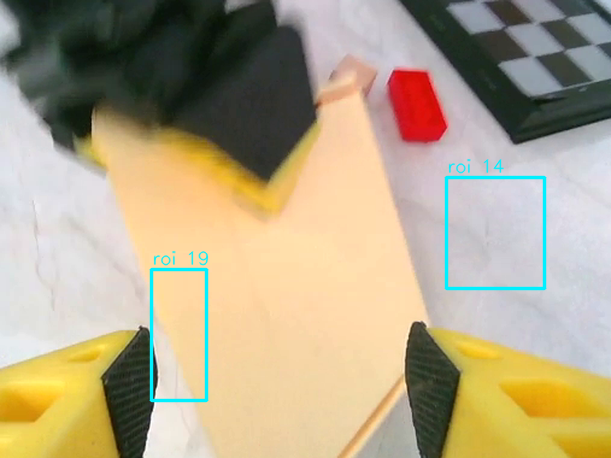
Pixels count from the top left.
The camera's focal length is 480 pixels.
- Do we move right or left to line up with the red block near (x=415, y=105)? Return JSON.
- {"result": "right"}
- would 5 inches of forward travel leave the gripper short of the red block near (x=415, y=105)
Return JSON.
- {"result": true}
